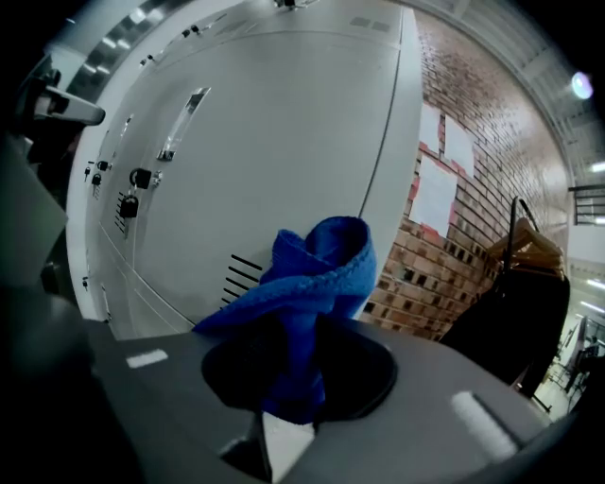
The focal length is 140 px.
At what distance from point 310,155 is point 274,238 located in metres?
0.07

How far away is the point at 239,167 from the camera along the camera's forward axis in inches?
4.16

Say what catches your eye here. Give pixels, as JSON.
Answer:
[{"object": "bunched blue terry cloth", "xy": [317, 273]}]

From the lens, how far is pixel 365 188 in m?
0.10

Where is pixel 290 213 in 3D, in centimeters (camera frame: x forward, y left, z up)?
(10.3, 0.9, 2.1)

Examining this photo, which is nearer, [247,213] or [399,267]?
[247,213]

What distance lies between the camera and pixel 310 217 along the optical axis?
10.1 cm

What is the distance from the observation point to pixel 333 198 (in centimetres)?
9.8

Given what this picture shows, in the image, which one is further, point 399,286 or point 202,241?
point 399,286

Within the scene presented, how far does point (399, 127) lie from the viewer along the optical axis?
0.09m

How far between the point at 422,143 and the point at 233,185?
30.30 inches

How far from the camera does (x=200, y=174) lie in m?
0.11

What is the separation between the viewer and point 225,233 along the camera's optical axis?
0.363 ft

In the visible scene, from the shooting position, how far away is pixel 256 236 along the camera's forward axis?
10.7cm

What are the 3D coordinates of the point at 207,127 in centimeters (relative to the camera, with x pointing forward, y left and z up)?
(10.7, 9.9, 11.8)

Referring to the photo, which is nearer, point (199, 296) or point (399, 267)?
point (199, 296)

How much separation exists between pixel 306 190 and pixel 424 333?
883mm

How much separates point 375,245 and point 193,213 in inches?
6.29
